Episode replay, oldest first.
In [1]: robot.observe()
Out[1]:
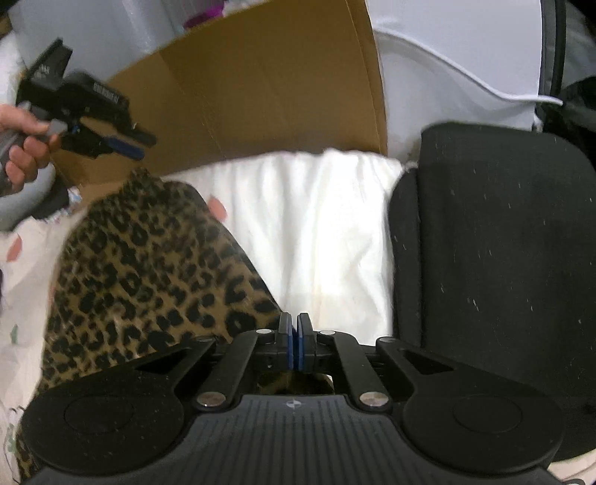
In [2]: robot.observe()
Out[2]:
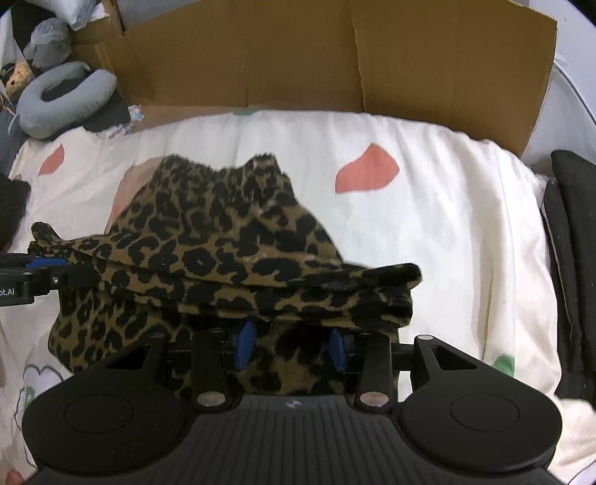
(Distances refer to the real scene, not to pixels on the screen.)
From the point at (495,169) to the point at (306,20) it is 0.285 metres.
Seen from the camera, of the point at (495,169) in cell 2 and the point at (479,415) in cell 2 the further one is the point at (495,169) in cell 2.
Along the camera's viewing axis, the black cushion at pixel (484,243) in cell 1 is 0.189 metres out.
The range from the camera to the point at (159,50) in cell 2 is 0.365 metres.
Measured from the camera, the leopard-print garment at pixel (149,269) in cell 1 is 0.271 metres away.
